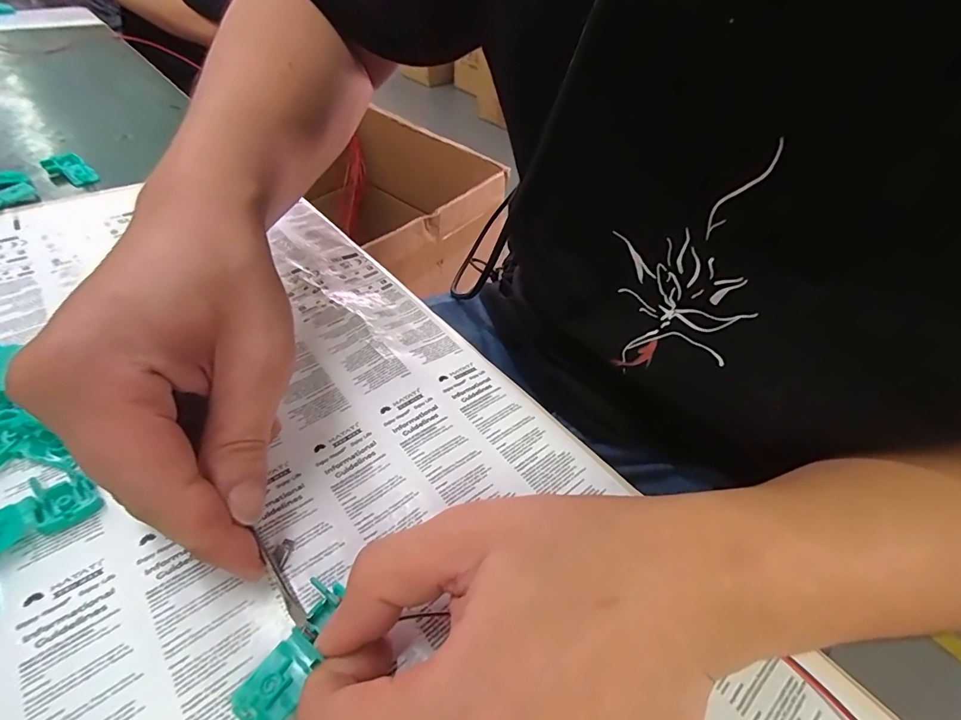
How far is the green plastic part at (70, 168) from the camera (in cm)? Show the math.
Opposite edges: (40, 161), (100, 177)
True size ≈ 4.9 cm
Apparent size = √((100 - 40)² + (177 - 161)²) = 62 px
Focal length ≈ 450 px
Depth = focal length × true size / apparent size = 450 × 4.9 / 62 = 35.6 cm
